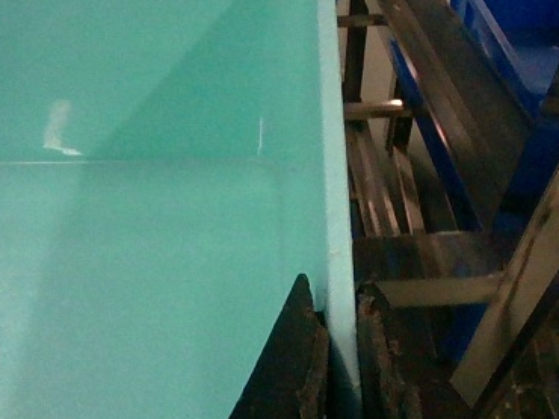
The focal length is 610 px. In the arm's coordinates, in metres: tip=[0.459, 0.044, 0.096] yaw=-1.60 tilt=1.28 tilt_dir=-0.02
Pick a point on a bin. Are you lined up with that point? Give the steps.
Bin: pixel (105, 218)
Going straight down, the gripper lands at: (335, 287)
Error right in the picture: about -0.074 m
Error up in the picture: about 0.070 m
Picture right, in the arm's axes = (cos(yaw), sin(yaw)) = (cos(-1.60), sin(-1.60)) = (-0.029, -1.000)
Picture up, in the arm's axes = (-sin(yaw), cos(yaw)) = (1.000, -0.029)
Move = error right * picture right + error up * picture up = -0.074 * (-0.029, -1.000) + 0.070 * (1.000, -0.029) = (0.072, 0.072) m
Goal = tip + move = (0.459, 0.044) + (0.072, 0.072) = (0.531, 0.116) m
Length of the move = sqrt(0.072^2 + 0.072^2) = 0.102 m
Lined up (within 0.02 m)? 0.102 >= 0.02, so no
